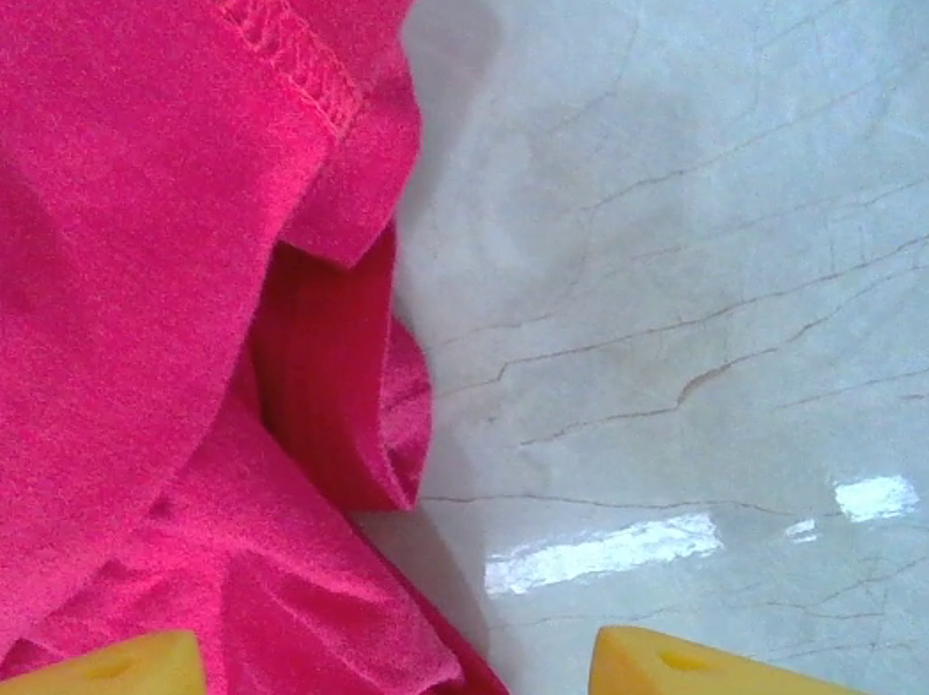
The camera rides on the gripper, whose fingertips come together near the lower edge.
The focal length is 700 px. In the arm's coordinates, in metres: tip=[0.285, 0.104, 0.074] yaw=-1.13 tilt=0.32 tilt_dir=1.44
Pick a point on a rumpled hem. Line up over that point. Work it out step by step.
Rumpled hem: pixel (358, 687)
Where the gripper would land: (470, 484)
Gap right in the picture ≈ -0.016 m
Gap up in the picture ≈ -0.032 m
Picture right, in the arm's axes = (cos(yaw), sin(yaw)) = (cos(-1.13), sin(-1.13)) = (0.427, -0.904)
Picture up, in the arm's axes = (-sin(yaw), cos(yaw)) = (0.904, 0.427)
Move = gap right × picture right + gap up × picture up = -0.016 × (0.427, -0.904) + (-0.032) × (0.904, 0.427) = (-0.036, 0.001) m
Target = tip + move = (0.285, 0.104) + (-0.036, 0.001) = (0.249, 0.105) m
Distance to move = √((-0.036)² + 0.001²) = 0.036 m
Lined up before moving (within 0.02 m)? 0.036 ≥ 0.02, so no
